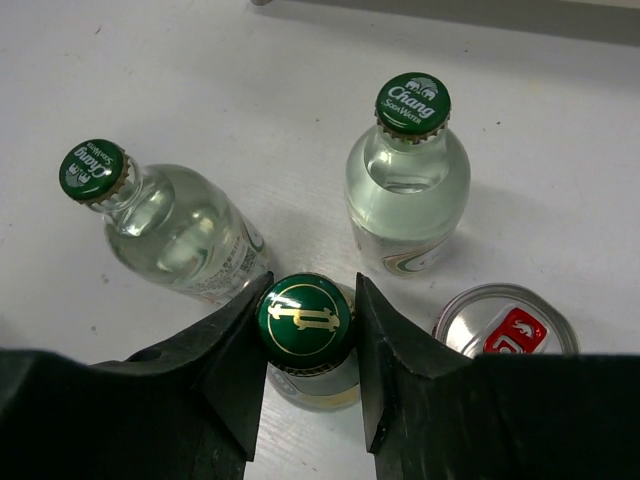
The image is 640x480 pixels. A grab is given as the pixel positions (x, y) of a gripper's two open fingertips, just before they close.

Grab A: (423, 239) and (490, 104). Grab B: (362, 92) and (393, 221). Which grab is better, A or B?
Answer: B

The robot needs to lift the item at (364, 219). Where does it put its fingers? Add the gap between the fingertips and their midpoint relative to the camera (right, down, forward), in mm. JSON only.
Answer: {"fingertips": [[317, 170], [505, 154]], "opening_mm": 79, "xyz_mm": [34, -32, 167]}

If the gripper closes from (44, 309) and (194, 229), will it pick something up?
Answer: No

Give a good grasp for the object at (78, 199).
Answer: [[98, 274], [196, 144]]

